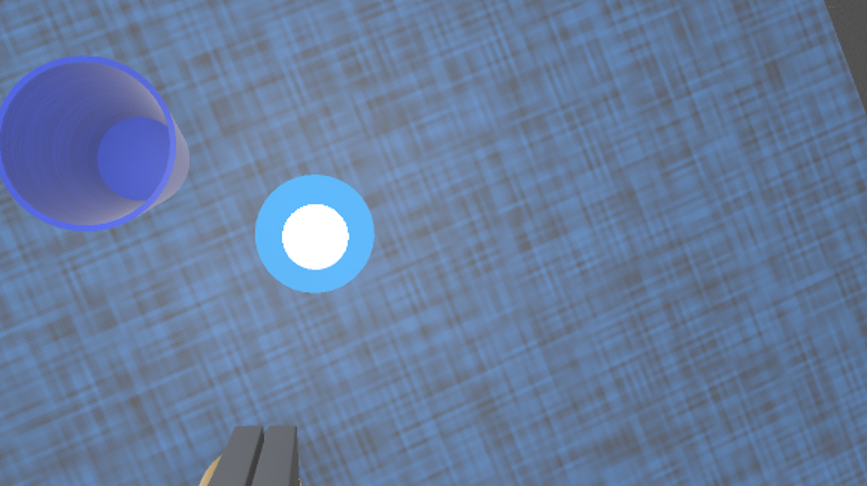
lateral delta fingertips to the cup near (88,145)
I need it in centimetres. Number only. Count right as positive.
-15.1
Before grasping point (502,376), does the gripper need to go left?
no
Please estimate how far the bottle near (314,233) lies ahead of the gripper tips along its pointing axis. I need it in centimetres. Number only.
17.0
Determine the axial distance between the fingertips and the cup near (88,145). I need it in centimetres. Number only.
27.5
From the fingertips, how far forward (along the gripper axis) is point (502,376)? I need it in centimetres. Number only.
27.8
